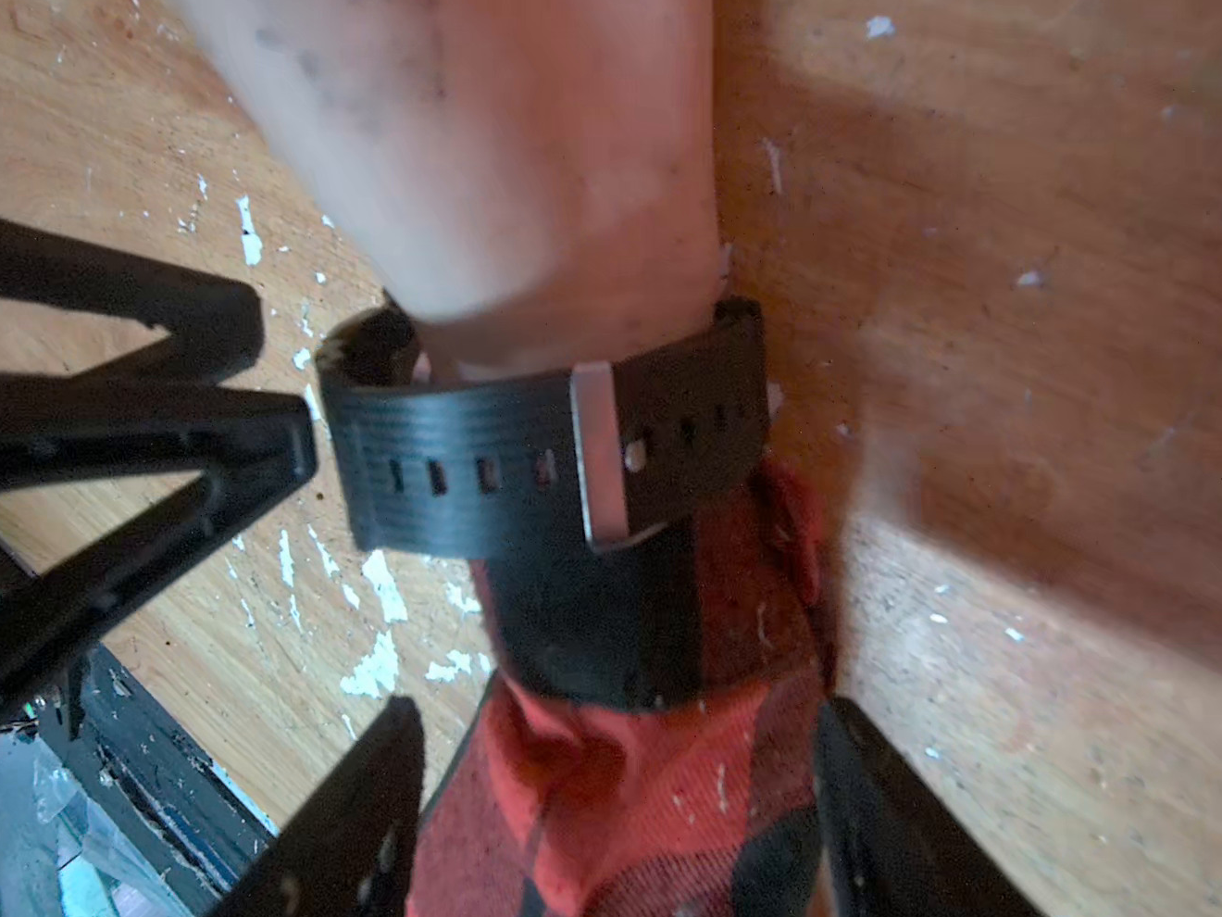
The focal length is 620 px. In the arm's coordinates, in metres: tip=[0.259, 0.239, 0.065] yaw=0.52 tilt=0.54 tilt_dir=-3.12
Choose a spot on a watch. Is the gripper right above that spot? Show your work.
Watch: pixel (587, 452)
Spot straight below the gripper: (653, 695)
Error right in the picture ~ -0.007 m
Error up in the picture ~ 0.042 m
Picture right, in the arm's axes = (cos(yaw), sin(yaw)) = (cos(0.52), sin(0.52)) = (0.868, 0.497)
Picture up, in the arm's axes = (-sin(yaw), cos(yaw)) = (-0.497, 0.868)
Move = error right * picture right + error up * picture up = -0.007 * (0.868, 0.497) + 0.042 * (-0.497, 0.868) = (-0.027, 0.033) m
New position = tip + move = (0.259, 0.239) + (-0.027, 0.033) = (0.232, 0.272) m
Distance to move = sqrt((-0.027)**2 + 0.033**2) = 0.043 m
Lined up (within 0.02 m)? 0.043 >= 0.02, so no
